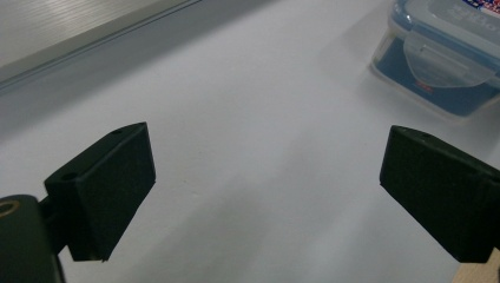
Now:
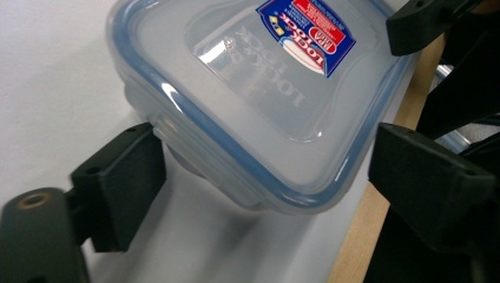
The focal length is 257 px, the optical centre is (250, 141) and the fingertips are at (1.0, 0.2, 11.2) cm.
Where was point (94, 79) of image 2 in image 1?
[270, 94]
